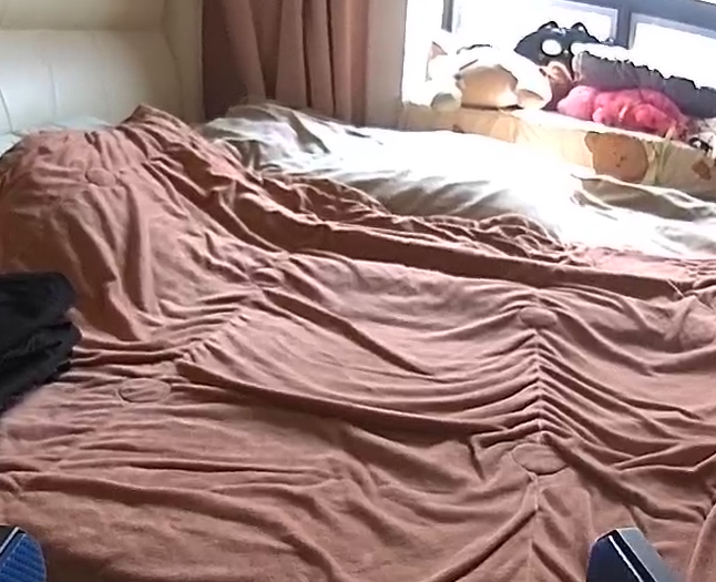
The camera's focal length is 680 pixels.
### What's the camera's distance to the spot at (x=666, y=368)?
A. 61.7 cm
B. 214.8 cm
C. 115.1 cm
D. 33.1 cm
A.

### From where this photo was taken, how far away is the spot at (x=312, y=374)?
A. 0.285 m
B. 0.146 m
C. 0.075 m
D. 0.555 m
D.

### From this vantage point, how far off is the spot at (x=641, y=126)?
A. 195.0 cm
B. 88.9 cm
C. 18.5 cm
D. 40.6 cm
A.

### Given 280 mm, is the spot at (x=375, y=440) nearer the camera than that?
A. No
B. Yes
A.

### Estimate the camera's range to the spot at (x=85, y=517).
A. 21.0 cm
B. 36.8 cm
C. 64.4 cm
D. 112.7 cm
B.

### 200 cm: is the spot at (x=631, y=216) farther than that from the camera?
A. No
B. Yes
A.

